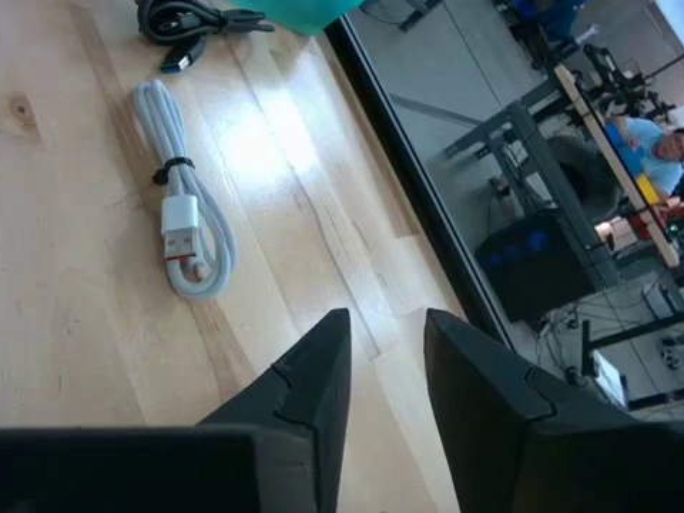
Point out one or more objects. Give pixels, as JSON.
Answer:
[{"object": "coiled white cable", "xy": [185, 214]}, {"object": "black cable", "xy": [185, 22]}]

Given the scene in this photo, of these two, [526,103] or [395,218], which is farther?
[526,103]

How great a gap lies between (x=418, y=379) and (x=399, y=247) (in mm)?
104

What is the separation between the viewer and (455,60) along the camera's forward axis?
3.883 meters

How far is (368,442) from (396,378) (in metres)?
0.051

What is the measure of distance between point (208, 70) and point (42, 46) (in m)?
0.093

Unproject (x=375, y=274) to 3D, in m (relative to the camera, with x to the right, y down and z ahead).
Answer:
(0.023, 0.012, 0.313)

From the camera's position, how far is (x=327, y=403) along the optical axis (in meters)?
0.066

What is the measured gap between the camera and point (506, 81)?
433.9 cm

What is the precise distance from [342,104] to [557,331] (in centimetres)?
284.5

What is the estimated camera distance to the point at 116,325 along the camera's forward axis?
0.569 ft

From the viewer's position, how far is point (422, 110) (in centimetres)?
287.7

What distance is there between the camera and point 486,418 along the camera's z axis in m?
0.075

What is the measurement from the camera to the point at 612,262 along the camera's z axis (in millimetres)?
2380

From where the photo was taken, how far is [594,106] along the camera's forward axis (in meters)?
2.569

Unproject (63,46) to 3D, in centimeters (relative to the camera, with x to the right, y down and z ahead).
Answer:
(-12.6, -9.5, 21.1)

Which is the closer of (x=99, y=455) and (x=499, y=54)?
(x=99, y=455)

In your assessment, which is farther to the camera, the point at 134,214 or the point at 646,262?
the point at 646,262
